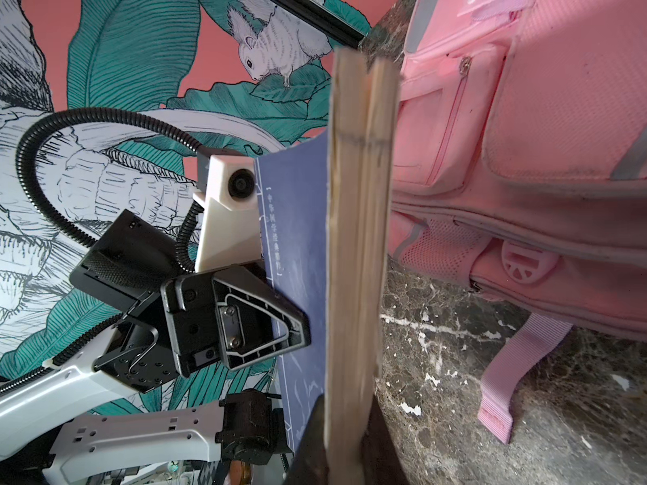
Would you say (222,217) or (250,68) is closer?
(222,217)

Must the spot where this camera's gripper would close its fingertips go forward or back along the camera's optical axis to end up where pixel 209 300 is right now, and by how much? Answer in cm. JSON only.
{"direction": "forward", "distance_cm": 9.7}

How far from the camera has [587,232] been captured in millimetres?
125

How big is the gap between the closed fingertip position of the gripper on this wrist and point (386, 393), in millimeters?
262

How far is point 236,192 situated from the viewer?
19.2cm

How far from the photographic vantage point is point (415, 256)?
256 mm

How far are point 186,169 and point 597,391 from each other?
714mm

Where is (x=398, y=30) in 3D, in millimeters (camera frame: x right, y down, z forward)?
(137, -356, 492)

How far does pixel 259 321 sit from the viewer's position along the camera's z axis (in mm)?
193

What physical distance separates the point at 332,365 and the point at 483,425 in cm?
22.1

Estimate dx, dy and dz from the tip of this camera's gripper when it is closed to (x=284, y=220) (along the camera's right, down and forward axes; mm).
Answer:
(-27, -64, 58)

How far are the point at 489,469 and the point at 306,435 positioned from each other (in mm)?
210

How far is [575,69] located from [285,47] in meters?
0.672

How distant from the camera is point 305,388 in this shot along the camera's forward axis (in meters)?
0.161

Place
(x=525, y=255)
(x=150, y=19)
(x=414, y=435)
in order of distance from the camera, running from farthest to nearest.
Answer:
1. (x=150, y=19)
2. (x=414, y=435)
3. (x=525, y=255)

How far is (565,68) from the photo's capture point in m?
0.143

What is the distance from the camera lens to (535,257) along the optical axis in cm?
16.2

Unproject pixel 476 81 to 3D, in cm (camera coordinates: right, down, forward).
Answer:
(12.0, -11.7, 20.8)

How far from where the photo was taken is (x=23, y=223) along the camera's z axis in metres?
0.563

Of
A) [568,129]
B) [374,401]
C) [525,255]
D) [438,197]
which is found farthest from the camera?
[438,197]

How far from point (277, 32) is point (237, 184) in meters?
0.632

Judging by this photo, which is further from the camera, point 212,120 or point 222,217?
point 212,120

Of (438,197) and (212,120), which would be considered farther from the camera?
(212,120)

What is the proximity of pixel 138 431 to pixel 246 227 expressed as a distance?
1.153 ft

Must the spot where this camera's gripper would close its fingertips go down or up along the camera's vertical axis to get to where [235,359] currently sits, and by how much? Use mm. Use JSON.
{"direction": "down", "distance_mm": 22}

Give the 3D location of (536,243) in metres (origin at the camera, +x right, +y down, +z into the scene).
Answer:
(0.123, 0.000, 0.149)

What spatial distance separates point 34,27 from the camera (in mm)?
533
